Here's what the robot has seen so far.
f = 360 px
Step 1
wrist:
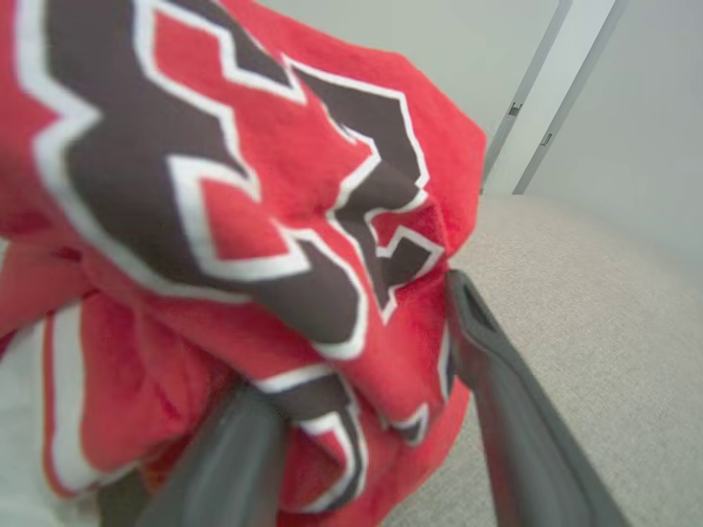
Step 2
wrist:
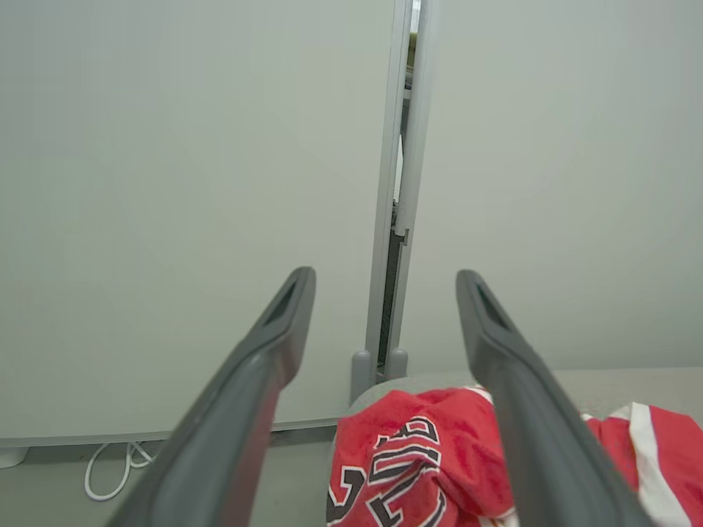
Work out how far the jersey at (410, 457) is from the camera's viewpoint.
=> 22.6 centimeters
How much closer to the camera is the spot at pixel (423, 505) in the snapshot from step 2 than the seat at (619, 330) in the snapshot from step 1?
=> 10.2 centimeters
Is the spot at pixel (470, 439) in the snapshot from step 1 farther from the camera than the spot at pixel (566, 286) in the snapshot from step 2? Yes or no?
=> no
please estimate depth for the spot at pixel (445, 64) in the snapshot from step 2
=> 60.5 centimeters
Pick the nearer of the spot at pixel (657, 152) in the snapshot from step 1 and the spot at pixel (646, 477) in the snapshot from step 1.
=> the spot at pixel (646, 477) in the snapshot from step 1
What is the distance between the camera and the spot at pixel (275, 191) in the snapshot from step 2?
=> 63.5 centimeters
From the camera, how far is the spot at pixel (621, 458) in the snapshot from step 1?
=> 19.6 centimeters
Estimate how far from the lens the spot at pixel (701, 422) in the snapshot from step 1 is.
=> 24.3 centimeters
